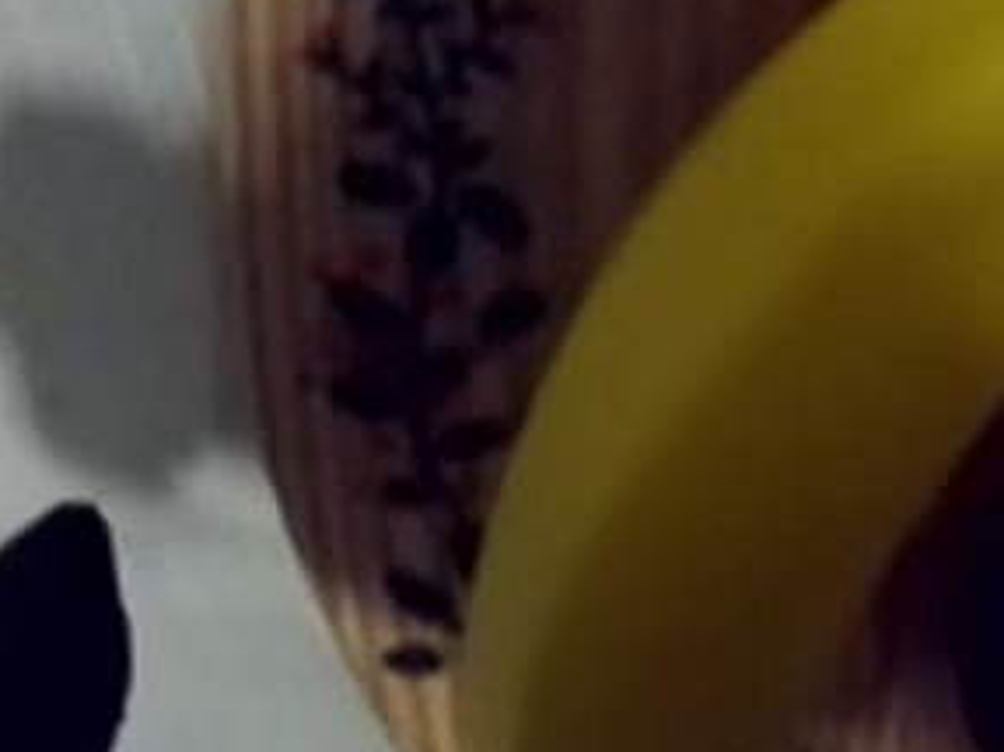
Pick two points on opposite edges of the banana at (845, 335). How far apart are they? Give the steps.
Physical size ≈ 3.2 cm
Opposite edges: (638, 223), (992, 415)
Size in pixels = sqrt((992 - 638)^2 + (415 - 223)^2) = 403 px
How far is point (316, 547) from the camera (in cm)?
15.3
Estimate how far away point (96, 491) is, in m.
0.174
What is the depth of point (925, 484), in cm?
10.4
